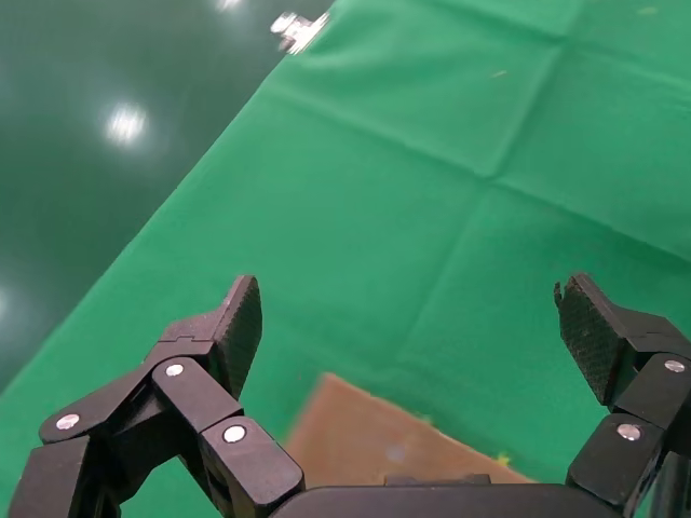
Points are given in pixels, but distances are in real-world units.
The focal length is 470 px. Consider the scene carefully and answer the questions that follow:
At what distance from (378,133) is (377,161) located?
0.091 ft

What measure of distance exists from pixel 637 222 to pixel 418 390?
0.722 ft

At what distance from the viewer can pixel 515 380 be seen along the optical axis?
0.324 m

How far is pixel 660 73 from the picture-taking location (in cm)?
40.4

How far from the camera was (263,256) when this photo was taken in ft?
1.217

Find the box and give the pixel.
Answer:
(375, 438)

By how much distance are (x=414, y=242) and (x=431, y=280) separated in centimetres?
3.3

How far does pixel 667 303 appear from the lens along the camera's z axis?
334 mm

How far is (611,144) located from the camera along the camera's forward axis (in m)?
0.382

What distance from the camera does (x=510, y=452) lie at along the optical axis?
0.308 metres

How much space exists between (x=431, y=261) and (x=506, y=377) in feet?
0.331

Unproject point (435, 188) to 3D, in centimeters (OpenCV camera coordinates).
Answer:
(7.4, -5.8, 38.0)

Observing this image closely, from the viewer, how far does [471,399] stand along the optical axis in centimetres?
32.1

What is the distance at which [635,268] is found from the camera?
344mm

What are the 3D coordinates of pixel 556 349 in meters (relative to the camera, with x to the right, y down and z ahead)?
(0.153, 0.066, 0.329)
